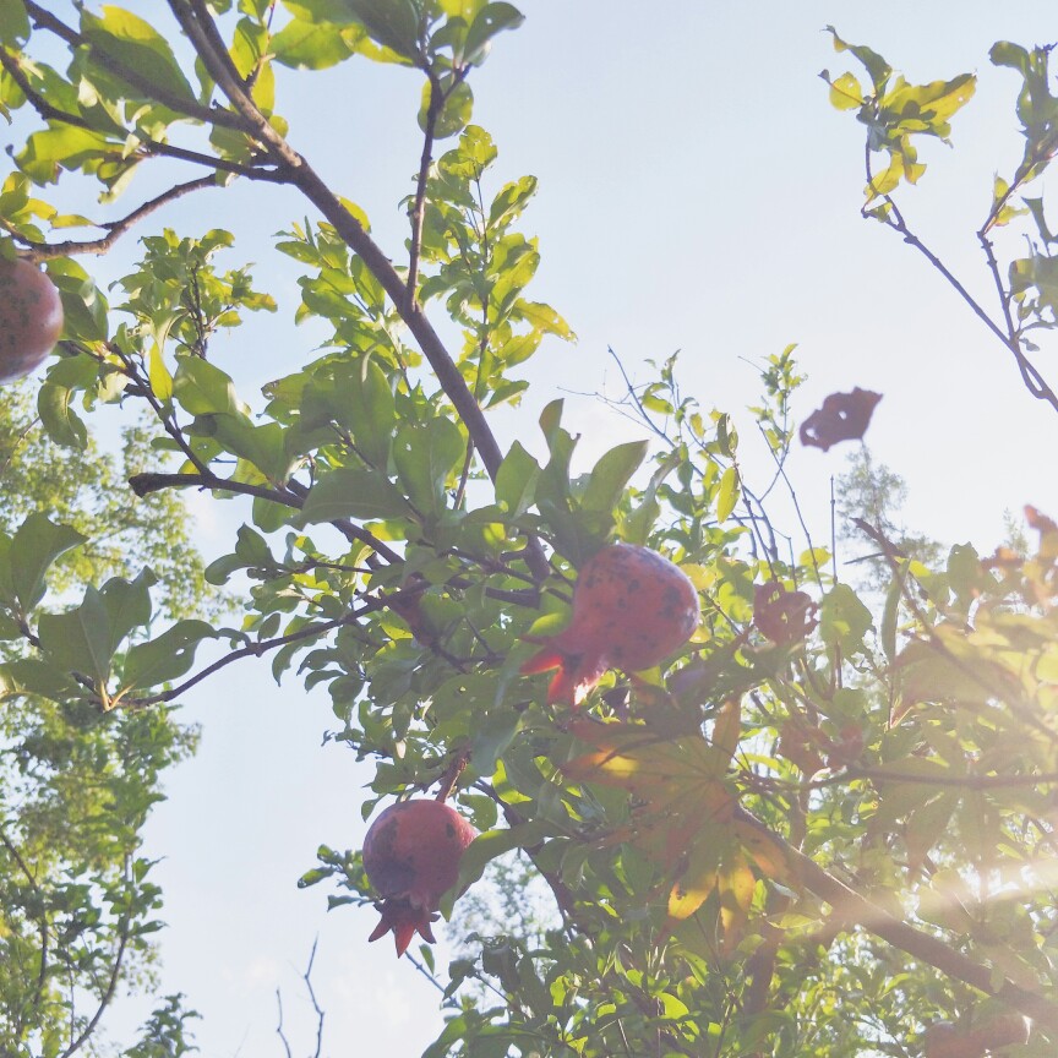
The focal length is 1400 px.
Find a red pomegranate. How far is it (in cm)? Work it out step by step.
Position in the image: (617, 620)
Opposite edges: (547, 691), (677, 566)
Size in pixels = sqrt((677 - 547)^2 + (691 - 566)^2) = 180 px
True size ≈ 10.0 cm
Depth = focal length * true size / size in pixels = 1400 * 10.0 / 180 = 77.8 cm
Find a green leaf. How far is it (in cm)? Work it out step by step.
Position in the image: (353, 497)
Opposite edges: (305, 500), (403, 496)
Size in pixels = sqrt((403 - 305)^2 + (500 - 496)^2) = 98 px
True size ≈ 5.8 cm
Depth = focal length * true size / size in pixels = 1400 * 5.8 / 98 = 82.9 cm
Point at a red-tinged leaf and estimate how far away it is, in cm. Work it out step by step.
Position in the image: (839, 419)
Opposite edges: (801, 442), (881, 394)
Size in pixels = sqrt((881 - 801)^2 + (442 - 394)^2) = 93 px
True size ≈ 5.2 cm
Depth = focal length * true size / size in pixels = 1400 * 5.2 / 93 = 78.3 cm
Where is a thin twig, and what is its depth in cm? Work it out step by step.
Position in the image: (252, 653)
Opposite edges: (113, 707), (380, 601)
Size in pixels = sqrt((380 - 113)^2 + (707 - 601)^2) = 287 px
True size ≈ 19.0 cm
Depth = focal length * true size / size in pixels = 1400 * 19.0 / 287 = 92.7 cm
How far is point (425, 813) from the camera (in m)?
0.98
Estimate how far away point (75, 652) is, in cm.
87.4
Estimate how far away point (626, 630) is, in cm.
76.7
